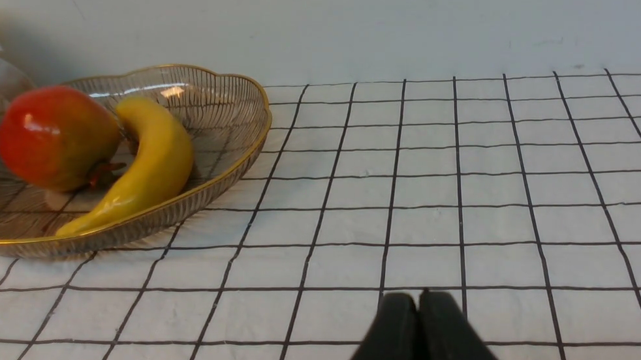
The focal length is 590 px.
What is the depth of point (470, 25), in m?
0.559
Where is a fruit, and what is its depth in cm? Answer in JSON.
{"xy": [59, 134], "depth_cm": 40.9}
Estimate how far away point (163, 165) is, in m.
0.412
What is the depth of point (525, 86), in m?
0.561
